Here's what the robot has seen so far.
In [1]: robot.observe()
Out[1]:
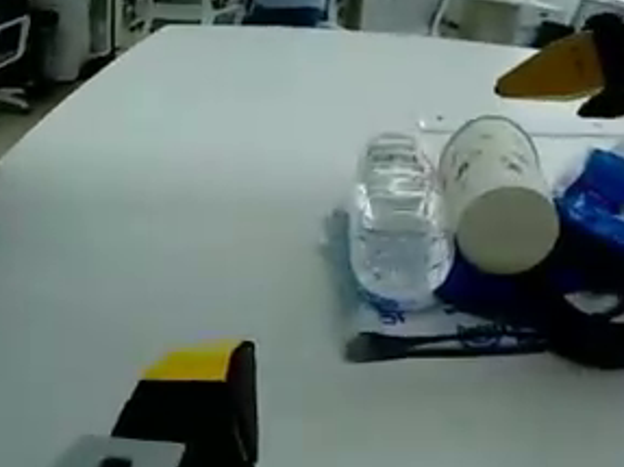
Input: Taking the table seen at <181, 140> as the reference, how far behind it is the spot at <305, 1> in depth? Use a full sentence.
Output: Relative to the camera, the spot at <305, 1> is deeper than the table seen at <181, 140> by 2.032m.
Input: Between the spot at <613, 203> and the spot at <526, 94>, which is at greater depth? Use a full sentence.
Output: Of the spot at <613, 203> and the spot at <526, 94>, the one farther from the camera is the spot at <613, 203>.
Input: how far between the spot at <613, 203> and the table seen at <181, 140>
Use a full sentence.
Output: distance from the spot at <613, 203> to the table seen at <181, 140> is roughly 0.377m
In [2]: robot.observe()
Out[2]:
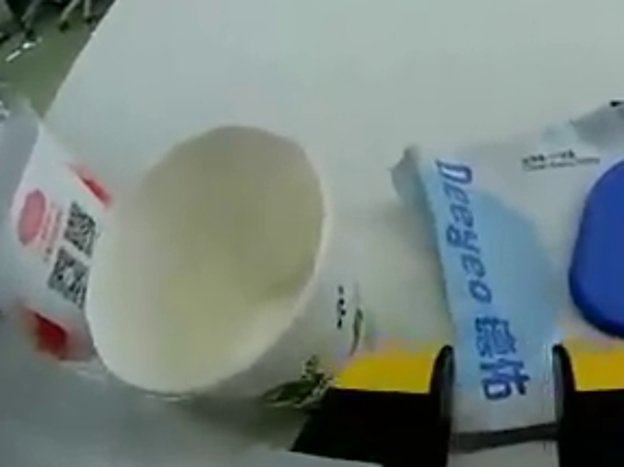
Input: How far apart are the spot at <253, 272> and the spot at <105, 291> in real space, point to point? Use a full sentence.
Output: A straight line from the spot at <253, 272> to the spot at <105, 291> would be 0.061m long.
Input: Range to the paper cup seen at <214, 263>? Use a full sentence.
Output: The image puts the paper cup seen at <214, 263> at a depth of 0.151m.
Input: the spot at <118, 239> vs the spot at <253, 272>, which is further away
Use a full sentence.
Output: Checking the spot at <118, 239> against the spot at <253, 272>, the farther from the camera turns out to be the spot at <253, 272>.
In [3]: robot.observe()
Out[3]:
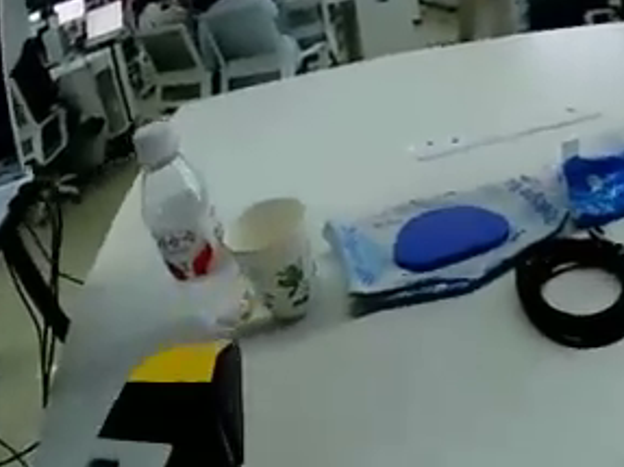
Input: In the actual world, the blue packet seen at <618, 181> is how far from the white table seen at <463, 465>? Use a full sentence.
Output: The Euclidean distance from the blue packet seen at <618, 181> to the white table seen at <463, 465> measures 0.336m.
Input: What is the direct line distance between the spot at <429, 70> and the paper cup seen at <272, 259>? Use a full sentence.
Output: From the spot at <429, 70> to the paper cup seen at <272, 259> it is 0.714m.
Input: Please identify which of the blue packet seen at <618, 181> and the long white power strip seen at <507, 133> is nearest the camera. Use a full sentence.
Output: Comparing the blue packet seen at <618, 181> and the long white power strip seen at <507, 133>, the smaller distance from the camera belongs to the blue packet.
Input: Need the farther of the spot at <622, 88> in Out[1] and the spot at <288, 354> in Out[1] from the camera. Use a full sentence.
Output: Between the spot at <622, 88> in Out[1] and the spot at <288, 354> in Out[1], the greater distance from the camera belongs to the spot at <288, 354> in Out[1].
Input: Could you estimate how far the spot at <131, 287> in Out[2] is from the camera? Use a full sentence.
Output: The camera is separated from the spot at <131, 287> in Out[2] by 0.122m.
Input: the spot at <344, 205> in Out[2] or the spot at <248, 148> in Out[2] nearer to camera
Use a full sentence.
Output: Of the two, the spot at <344, 205> in Out[2] and the spot at <248, 148> in Out[2], the one nearest the camera is the spot at <248, 148> in Out[2].
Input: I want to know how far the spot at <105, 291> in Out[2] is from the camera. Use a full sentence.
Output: The spot at <105, 291> in Out[2] lies at roughly 0.116m from the camera.
